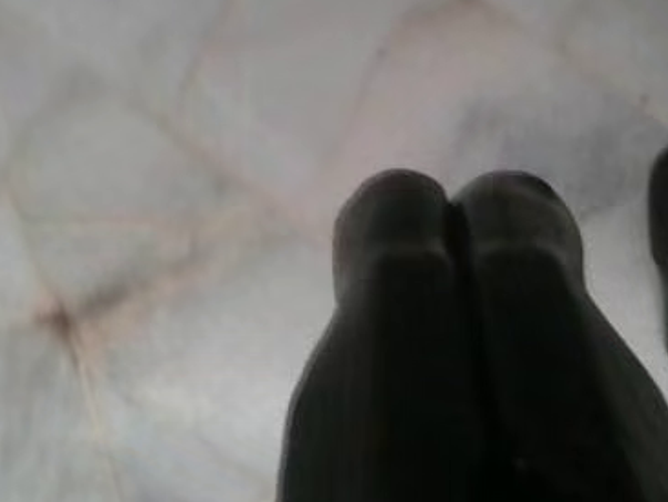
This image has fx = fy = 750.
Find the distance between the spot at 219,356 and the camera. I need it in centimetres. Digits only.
69.9

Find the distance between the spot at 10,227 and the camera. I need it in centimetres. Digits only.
72.8

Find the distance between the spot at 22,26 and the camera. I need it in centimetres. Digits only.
68.8

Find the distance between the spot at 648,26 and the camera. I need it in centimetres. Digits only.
56.6

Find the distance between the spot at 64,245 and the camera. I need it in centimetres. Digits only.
71.8

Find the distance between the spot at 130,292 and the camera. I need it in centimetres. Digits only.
71.0

